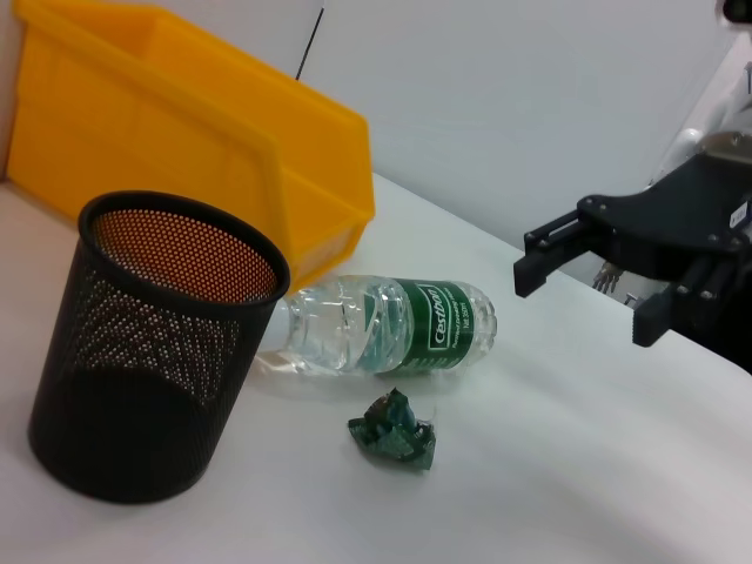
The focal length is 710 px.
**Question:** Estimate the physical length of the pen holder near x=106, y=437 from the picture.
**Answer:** 13.2 cm.

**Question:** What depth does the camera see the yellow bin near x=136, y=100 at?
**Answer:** 41.2 cm.

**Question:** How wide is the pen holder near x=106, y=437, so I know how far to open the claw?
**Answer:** 7.5 cm.

